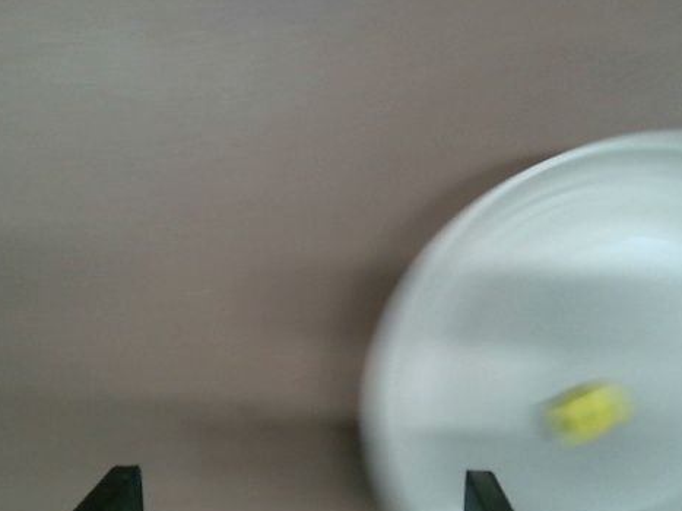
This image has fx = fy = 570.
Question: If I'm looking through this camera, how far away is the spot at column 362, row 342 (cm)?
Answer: It's about 23.3 cm away.

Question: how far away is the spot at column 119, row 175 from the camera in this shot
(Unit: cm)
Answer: Maybe 22.7 cm.

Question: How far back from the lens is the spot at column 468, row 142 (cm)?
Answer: It's roughly 22.1 cm from the lens.

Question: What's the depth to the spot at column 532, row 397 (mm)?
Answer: That's 229 mm.

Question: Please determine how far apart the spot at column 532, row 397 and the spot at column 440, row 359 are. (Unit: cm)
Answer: Just about 4.2 cm.

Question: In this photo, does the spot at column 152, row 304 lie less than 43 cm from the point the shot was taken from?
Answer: Yes

